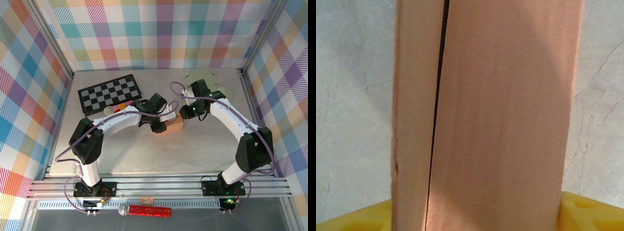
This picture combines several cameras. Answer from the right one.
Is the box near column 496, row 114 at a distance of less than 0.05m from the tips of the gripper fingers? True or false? true
